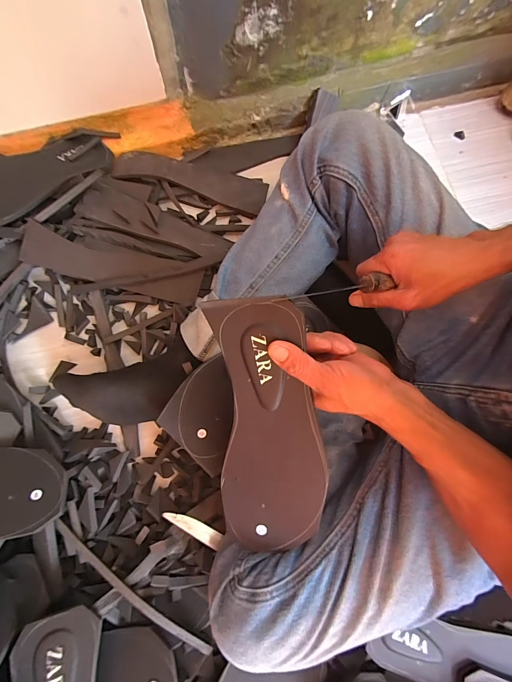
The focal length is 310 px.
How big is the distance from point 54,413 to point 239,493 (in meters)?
0.32

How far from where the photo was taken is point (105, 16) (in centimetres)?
39.2

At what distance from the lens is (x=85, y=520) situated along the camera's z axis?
0.40 meters

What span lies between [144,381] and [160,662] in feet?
1.04

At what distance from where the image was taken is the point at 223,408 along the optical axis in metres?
0.40

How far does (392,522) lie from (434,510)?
1.89 inches

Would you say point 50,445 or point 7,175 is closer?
point 50,445

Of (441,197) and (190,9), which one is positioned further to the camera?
(190,9)

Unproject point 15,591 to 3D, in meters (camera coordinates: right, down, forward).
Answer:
(-0.271, 0.282, 0.351)

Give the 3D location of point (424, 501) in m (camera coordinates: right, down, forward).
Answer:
(0.177, 0.168, 0.328)

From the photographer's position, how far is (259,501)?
12.28 inches

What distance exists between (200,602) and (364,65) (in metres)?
0.87

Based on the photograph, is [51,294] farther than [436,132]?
No

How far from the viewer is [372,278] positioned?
0.30 metres

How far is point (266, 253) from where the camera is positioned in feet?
1.32

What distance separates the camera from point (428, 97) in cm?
59.2

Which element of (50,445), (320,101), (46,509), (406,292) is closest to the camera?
(406,292)

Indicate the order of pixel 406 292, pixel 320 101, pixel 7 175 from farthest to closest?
1. pixel 320 101
2. pixel 7 175
3. pixel 406 292

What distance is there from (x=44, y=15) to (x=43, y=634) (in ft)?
2.33

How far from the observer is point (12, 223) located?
464mm

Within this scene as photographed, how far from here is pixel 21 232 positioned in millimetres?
465

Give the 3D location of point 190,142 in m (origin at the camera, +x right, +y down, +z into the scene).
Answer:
(-0.115, -0.348, 0.549)

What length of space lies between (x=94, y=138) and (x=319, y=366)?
538 millimetres
